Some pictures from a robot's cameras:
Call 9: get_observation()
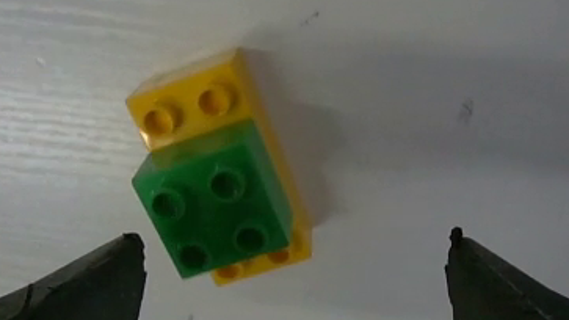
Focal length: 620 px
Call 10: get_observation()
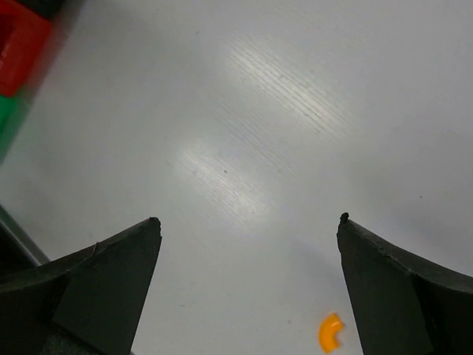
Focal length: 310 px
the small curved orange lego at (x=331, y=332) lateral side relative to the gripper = right
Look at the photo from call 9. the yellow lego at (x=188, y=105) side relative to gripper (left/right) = left
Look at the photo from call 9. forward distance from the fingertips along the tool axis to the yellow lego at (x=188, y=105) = 3.7 cm
